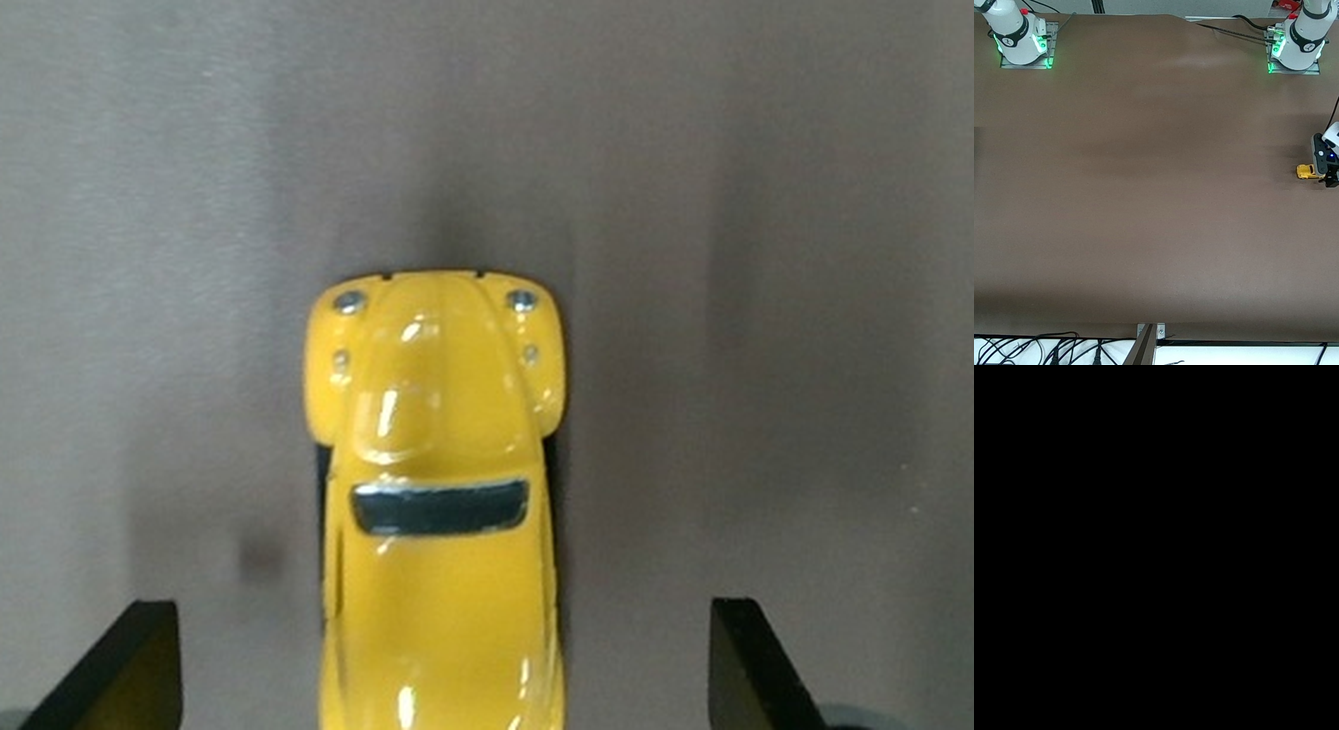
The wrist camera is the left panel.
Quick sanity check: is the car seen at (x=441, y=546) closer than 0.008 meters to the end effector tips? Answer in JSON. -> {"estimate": false}
